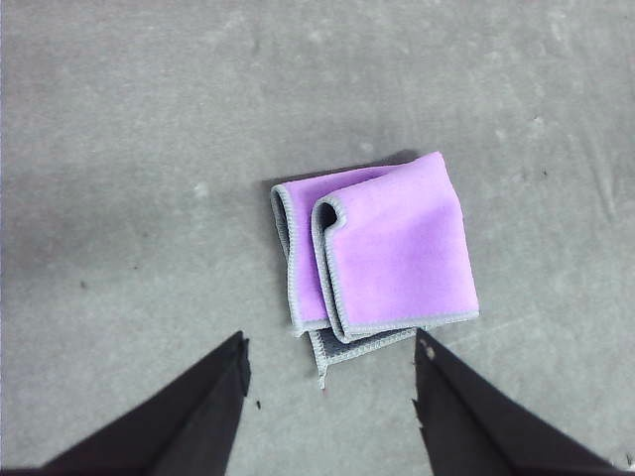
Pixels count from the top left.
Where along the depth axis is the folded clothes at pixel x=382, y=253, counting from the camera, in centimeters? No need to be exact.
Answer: 31
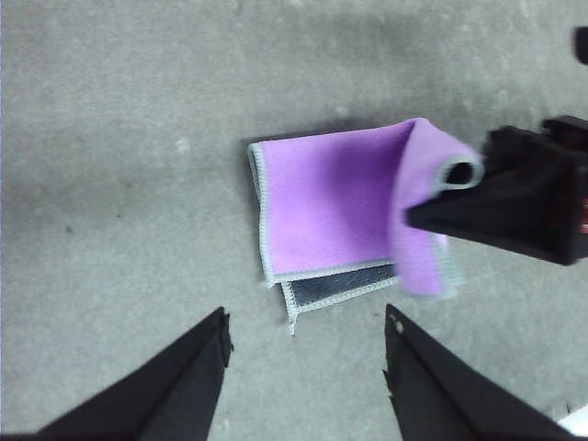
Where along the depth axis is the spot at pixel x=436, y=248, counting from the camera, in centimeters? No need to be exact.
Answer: 24
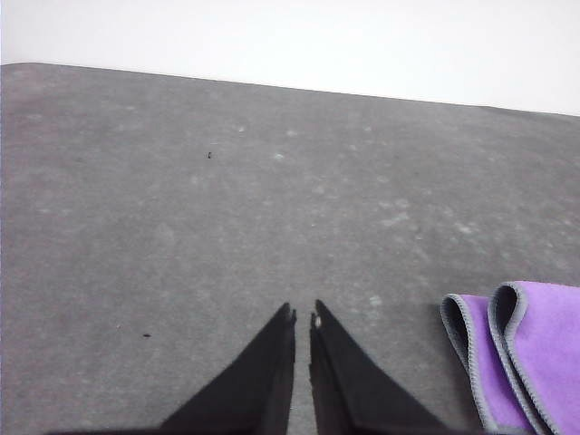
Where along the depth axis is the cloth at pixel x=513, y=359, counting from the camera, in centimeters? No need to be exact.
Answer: 24
